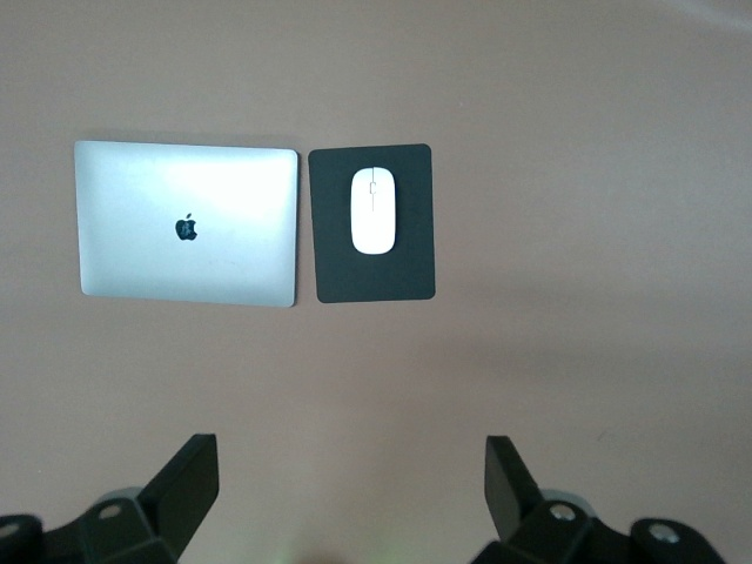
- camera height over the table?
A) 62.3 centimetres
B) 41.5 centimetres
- A)
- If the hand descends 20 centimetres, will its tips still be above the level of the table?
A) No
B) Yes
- B)
